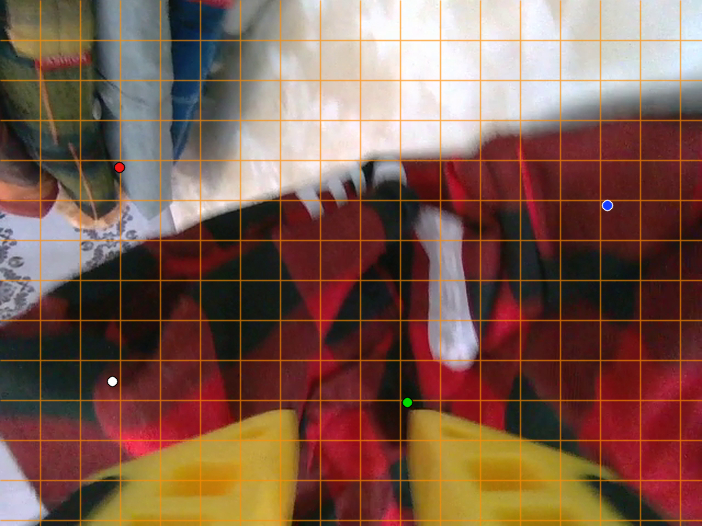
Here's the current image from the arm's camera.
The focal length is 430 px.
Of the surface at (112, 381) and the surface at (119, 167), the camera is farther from the surface at (119, 167).
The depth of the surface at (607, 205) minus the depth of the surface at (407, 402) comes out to -92 millimeters.
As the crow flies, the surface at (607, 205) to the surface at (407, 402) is 135 millimeters.
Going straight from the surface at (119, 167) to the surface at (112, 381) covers 249 millimeters.
